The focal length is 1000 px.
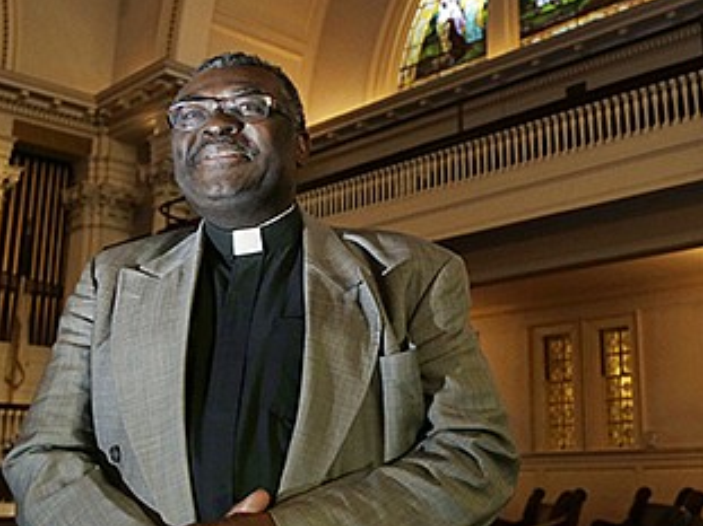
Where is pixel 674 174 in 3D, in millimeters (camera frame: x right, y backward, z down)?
(2486, -7505, -677)

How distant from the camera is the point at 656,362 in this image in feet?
34.6

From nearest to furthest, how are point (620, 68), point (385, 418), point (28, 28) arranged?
point (385, 418)
point (620, 68)
point (28, 28)

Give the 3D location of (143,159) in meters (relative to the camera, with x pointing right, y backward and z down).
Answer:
(-2.81, -13.68, -1.42)

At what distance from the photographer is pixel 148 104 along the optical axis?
496 inches

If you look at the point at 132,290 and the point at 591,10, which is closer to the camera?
the point at 132,290

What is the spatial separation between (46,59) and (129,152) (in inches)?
62.5

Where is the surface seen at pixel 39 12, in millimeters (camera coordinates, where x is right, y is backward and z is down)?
(-4012, -12995, -3244)

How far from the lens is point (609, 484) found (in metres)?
10.7

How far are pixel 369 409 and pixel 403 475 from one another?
4.5 inches

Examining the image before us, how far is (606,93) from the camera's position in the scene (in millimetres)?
8144

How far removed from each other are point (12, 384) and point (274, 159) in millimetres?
12152

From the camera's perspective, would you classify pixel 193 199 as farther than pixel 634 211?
No

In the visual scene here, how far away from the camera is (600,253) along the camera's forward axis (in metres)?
8.83

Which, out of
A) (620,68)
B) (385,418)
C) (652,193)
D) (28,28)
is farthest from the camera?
(28,28)

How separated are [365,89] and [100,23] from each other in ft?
12.2

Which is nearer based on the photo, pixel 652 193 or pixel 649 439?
pixel 652 193

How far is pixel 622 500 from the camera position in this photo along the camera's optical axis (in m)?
10.6

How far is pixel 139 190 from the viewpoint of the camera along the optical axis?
1352 centimetres

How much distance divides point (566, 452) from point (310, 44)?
682cm

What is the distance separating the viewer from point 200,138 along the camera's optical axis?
4.71ft

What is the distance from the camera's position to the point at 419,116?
1216 cm

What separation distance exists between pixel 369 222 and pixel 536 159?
2240 mm
